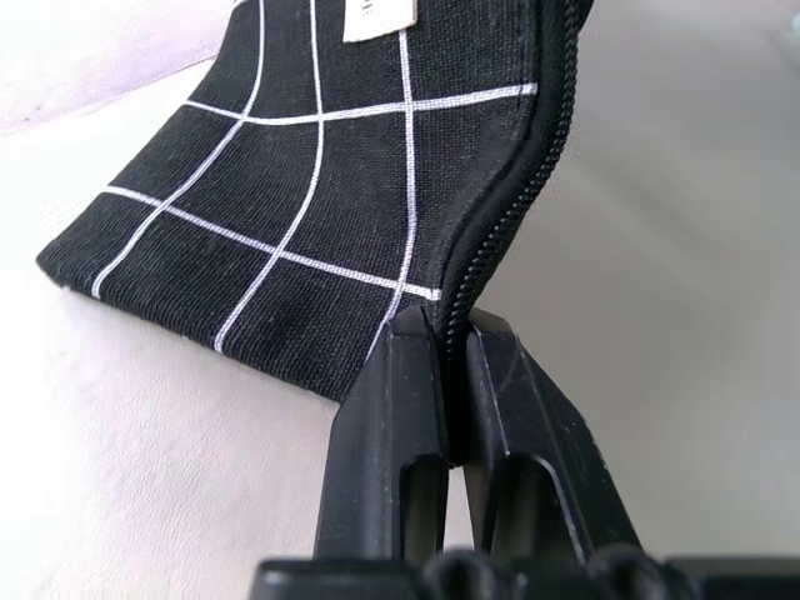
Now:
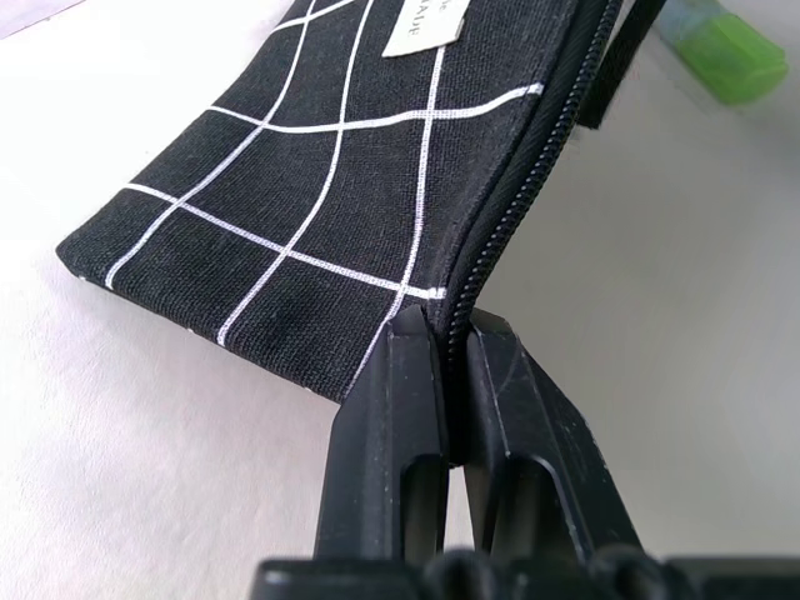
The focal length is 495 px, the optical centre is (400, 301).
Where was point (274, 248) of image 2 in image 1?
moved
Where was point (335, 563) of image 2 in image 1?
on the gripper
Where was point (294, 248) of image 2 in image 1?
moved
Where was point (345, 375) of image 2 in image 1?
on the gripper
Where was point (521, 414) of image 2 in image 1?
on the gripper
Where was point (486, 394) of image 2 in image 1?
on the gripper
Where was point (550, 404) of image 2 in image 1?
on the gripper
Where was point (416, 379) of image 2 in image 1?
on the gripper
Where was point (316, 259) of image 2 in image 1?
moved
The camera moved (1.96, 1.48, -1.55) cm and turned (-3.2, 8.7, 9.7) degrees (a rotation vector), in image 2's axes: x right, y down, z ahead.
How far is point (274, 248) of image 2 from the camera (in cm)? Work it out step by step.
Same point in image 1: it moved, so can't triangulate
Depth by eye ≈ 13.7 cm
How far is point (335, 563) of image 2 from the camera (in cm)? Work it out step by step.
Same point in image 1: it moves with the camera, so can't triangulate
Depth by eye ≈ 5.1 cm
